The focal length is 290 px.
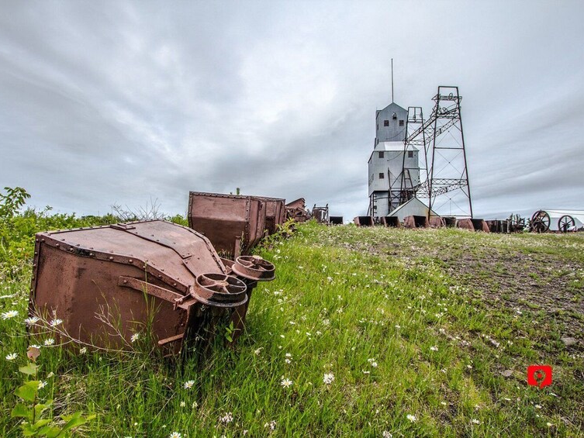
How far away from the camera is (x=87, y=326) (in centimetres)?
249

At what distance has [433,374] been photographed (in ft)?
11.6

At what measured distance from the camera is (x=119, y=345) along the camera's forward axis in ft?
8.18

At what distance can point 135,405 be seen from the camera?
2175 mm

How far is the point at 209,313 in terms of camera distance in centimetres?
274

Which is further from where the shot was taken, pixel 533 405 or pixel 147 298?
pixel 533 405

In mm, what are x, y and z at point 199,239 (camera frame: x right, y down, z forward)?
(-1309, 300, 4102)

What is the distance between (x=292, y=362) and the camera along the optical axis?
3.03 m

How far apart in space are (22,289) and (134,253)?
2.42 m

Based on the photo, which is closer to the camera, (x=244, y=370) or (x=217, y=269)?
(x=244, y=370)

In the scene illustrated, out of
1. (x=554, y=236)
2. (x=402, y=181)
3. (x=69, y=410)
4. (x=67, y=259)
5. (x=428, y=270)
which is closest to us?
(x=69, y=410)

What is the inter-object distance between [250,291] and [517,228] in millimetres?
26441

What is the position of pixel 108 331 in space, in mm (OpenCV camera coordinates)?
(-1580, 972, 2494)

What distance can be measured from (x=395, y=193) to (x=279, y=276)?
123 feet

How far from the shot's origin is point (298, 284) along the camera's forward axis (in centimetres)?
535

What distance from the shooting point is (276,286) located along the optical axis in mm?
5042

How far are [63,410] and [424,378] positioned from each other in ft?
11.5

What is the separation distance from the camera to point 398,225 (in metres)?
22.9

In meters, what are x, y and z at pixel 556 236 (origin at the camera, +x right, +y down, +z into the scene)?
(15.74, 1.07, 17.18)

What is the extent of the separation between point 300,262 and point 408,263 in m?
3.28

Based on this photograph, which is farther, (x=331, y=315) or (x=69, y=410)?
(x=331, y=315)

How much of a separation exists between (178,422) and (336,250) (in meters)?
7.20

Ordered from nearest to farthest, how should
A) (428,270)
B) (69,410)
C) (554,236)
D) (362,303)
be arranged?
(69,410) < (362,303) < (428,270) < (554,236)
